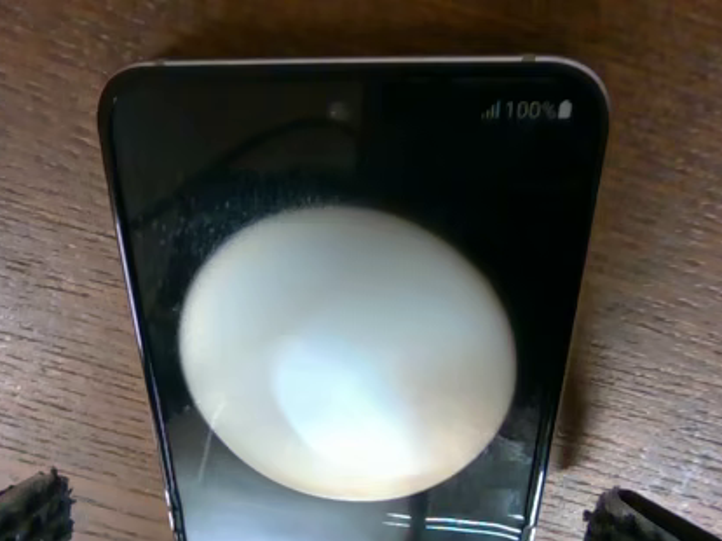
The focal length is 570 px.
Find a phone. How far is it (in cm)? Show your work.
Position in the image: (349, 349)
Edges: (140, 342), (567, 342)
Size in pixels = 567 - 140 = 427 px
Actual size: about 7.2 cm
Depth = focal length * actual size / size in pixels = 570 * 7.2 / 427 = 9.6 cm
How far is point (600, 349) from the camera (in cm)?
9.7
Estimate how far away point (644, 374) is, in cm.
9.8
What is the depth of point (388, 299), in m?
0.086
